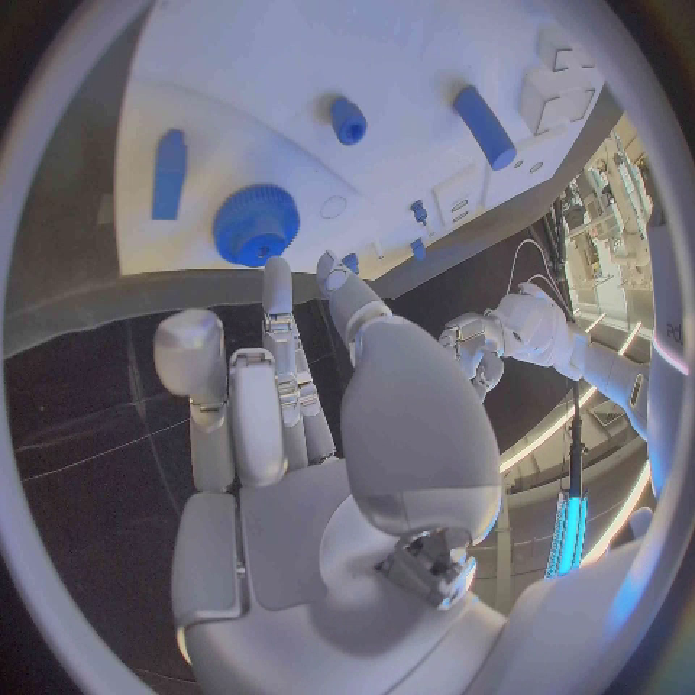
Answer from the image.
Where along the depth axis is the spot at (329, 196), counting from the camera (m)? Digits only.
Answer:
0.129
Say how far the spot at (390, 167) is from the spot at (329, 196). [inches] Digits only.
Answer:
1.9
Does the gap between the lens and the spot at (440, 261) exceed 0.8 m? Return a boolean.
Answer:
false
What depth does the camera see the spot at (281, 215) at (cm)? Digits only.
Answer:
11.2
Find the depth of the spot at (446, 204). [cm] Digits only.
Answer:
18.3
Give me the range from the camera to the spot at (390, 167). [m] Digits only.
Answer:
0.111
